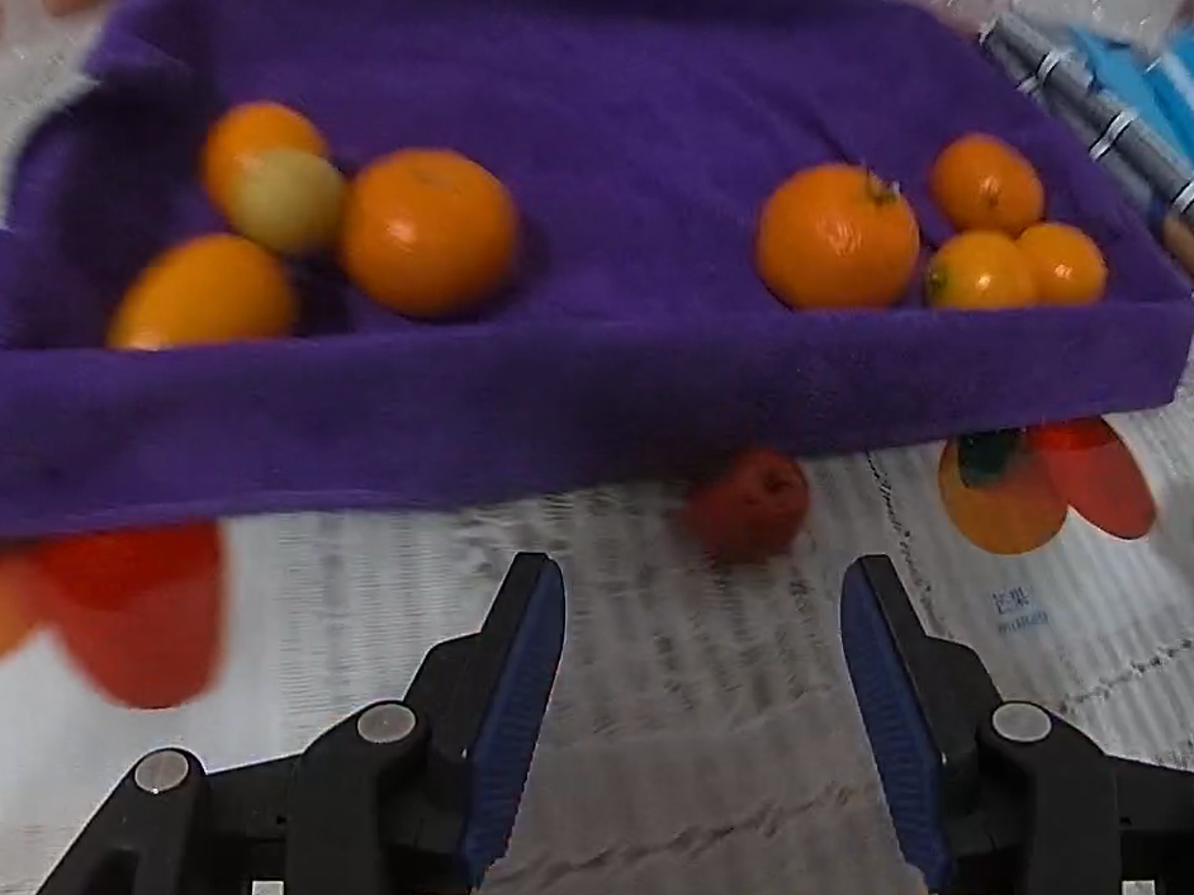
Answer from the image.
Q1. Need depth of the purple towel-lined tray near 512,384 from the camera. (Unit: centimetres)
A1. 13.6 centimetres

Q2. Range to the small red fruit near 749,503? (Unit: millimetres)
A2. 149 millimetres

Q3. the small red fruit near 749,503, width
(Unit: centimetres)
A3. 2.7 centimetres

